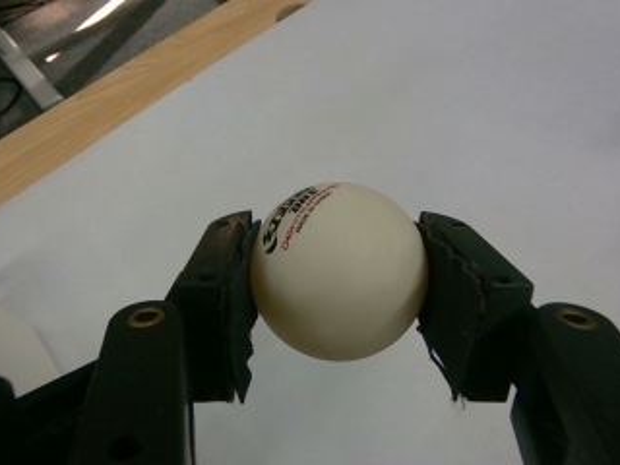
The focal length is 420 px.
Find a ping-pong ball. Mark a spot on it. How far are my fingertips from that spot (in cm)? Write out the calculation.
Where the fingertips would meet: at (332, 260), depth ~ 11.4 cm
Ping-pong ball: at (338, 254), depth ~ 7.5 cm
Forward = object depth - fingertip depth = 7.5 - 11.4 = -3.9 cm
Right of the fingertips ~ -0.2 cm
Down from the fingertips ~ -0.4 cm
Total distance = sqrt(forward**2 + right**2 + down**2) = sqrt((-3.9)**2 + (-0.2)**2 + (-0.4)**2) = 3.9 cm
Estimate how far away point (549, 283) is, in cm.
26.7
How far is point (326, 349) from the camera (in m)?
0.079
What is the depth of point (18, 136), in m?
0.395
